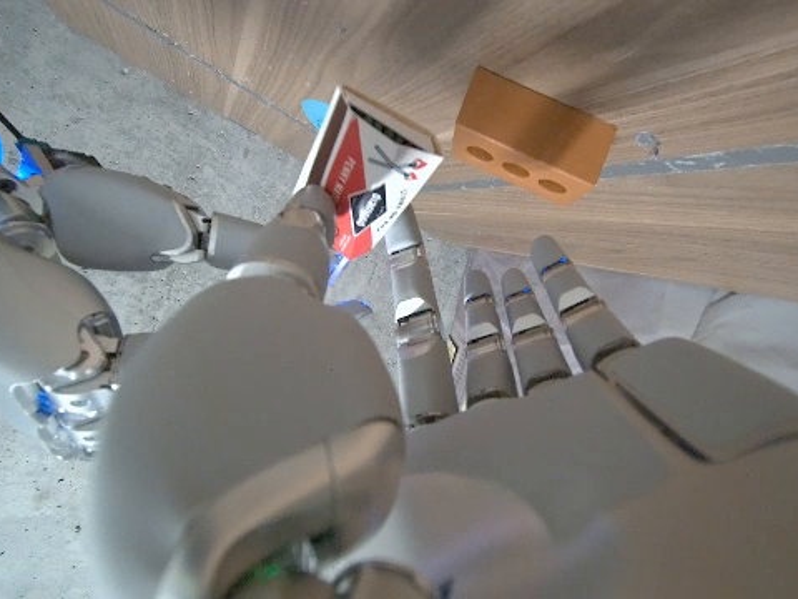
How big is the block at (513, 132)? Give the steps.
Real span ~ 10.0 cm
Edges: (460, 109), (600, 171)
Span in pixels = sqrt((600 - 460)**2 + (171 - 109)**2) = 153 px
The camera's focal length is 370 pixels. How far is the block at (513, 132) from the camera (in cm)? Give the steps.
Depth = focal length * real span / span in pixels = 370 * 10.0 / 153 = 24.2 cm
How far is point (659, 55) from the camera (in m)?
0.180
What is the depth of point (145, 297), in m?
0.644
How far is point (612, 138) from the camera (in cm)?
24.4
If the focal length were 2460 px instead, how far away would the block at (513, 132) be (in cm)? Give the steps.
Depth = focal length * real span / span in pixels = 2460 * 10.0 / 153 = 160.8 cm
